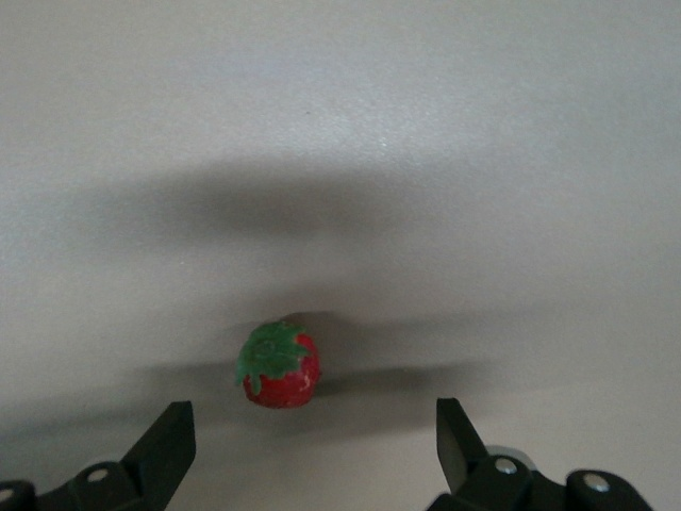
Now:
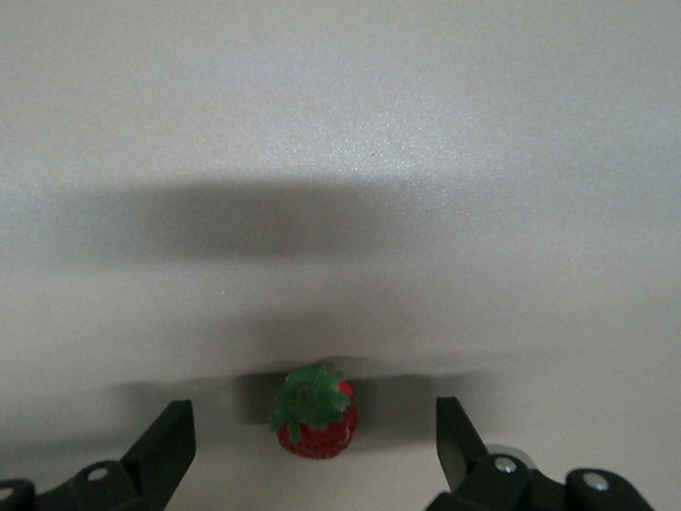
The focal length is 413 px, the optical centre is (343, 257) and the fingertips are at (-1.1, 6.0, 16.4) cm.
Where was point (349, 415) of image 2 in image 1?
[308, 365]
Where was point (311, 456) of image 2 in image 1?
[274, 405]
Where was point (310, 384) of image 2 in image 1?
[269, 339]
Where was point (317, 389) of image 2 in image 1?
[275, 342]
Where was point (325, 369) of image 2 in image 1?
[284, 325]
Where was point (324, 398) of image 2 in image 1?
[281, 350]
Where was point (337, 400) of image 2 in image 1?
[294, 351]
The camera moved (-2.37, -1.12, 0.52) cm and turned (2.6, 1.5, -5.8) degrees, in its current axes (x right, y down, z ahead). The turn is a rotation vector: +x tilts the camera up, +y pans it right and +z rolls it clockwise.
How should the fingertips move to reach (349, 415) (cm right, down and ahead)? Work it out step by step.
Same point in image 1: (308, 365)
Lens distortion: small
With the camera's turn undone = (308, 365) rotated by (-2.6, -1.5, 5.8) degrees = (285, 381)
Shift in x = 285 - 349 = -64 px
Pixels from centre = 285 - 343 = -58 px
Depth = (focal length × move right - pixels from centre × move ahead) / shift = (413 × (-2.37) - (-58) × 0.52) / (-64) = (-978.81 - (-30.16)) / (-64) = -948.65 / (-64) = 14.8 cm
Right of the camera = (x - centre x) × depth / focal length = (349 - 343) × 14.8 / 413 = 0.2 cm
Down from the camera = (y - centre y) × depth / focal length = (415 - 257) × 14.8 / 413 = 5.7 cm
Offset = (right, down, depth) - fingertips = (0.2, 5.7, 14.8) - (-1.1, 6.0, 16.4) = (1.3, -0.3, -1.6) cm
Between the fingers? yes
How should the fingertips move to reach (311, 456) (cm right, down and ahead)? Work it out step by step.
Same point in image 1: (274, 405)
Lens distortion: small
With the camera's turn undone = (274, 405) rotated by (-2.6, -1.5, 5.8) degrees = (246, 419)
Shift in x = 246 - 311 = -65 px
Pixels from centre = 246 - 343 = -97 px
Depth = (focal length × move right - pixels from centre × move ahead) / shift = (413 × (-2.37) - (-97) × 0.52) / (-65) = (-978.81 - (-50.44)) / (-65) = -928.37 / (-65) = 14.3 cm
Right of the camera = (x - centre x) × depth / focal length = (311 - 343) × 14.3 / 413 = -1.1 cm
Down from the camera = (y - centre y) × depth / focal length = (456 - 257) × 14.3 / 413 = 6.9 cm
Offset = (right, down, depth) - fingertips = (-1.1, 6.9, 14.3) - (-1.1, 6.0, 16.4) = (0.0, 0.9, -2.1) cm
Between the fingers? yes
